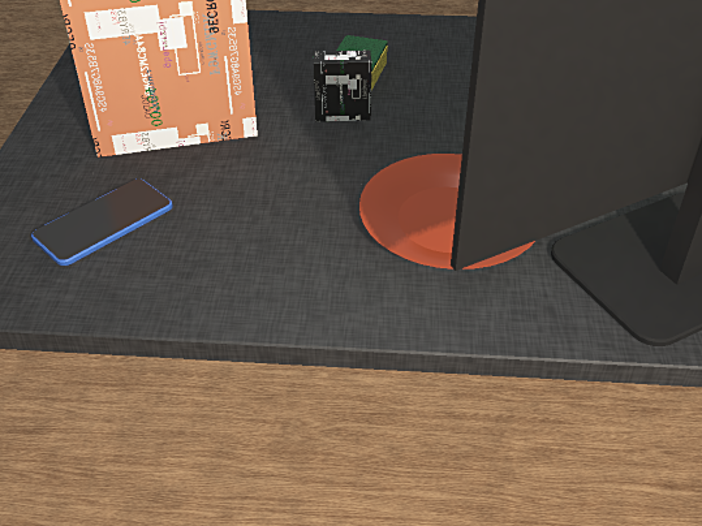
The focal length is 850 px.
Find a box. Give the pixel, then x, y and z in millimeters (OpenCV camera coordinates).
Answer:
(343, 85), at (-10, -228, 1084)

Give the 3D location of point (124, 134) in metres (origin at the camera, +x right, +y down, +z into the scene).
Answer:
(-0.282, -0.159, 1.048)

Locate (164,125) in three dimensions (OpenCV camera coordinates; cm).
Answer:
(-23.2, -17.1, 105.3)

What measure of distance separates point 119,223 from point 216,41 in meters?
0.24

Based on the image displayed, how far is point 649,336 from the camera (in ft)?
2.71

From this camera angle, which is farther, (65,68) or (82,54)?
(65,68)

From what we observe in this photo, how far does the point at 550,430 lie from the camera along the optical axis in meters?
1.89

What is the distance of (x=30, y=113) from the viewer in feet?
3.72

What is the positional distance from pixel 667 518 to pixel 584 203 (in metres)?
1.21

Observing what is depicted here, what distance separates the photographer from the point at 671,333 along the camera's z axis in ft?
2.71

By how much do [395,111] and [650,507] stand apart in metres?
1.08

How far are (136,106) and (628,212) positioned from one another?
1.947 feet

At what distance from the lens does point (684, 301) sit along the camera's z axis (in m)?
0.86

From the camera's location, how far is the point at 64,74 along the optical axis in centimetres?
121.1

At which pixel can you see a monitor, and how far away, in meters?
[671,94], 0.721 meters

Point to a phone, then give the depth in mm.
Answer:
[100,221], 954 mm

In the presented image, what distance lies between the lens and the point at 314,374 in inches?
79.02

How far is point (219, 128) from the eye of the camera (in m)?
1.07
